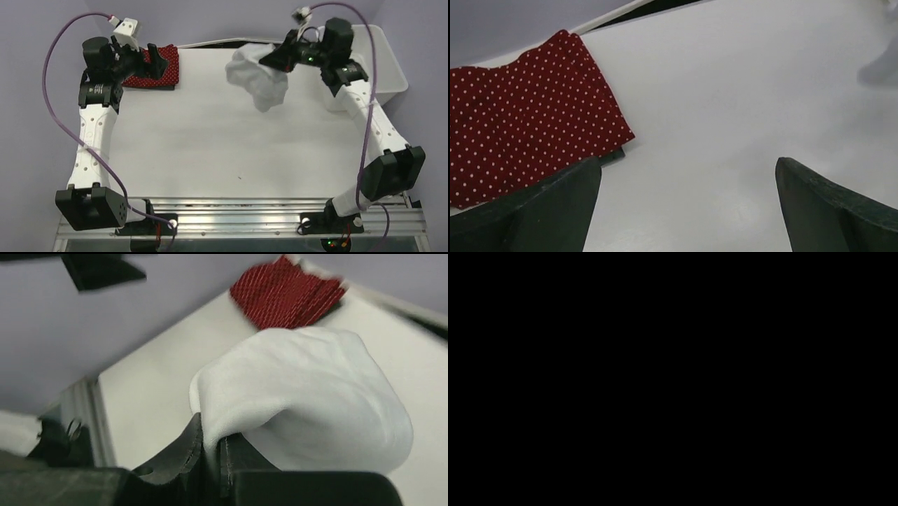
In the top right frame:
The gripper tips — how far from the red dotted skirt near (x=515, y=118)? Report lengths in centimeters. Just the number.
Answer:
38.5
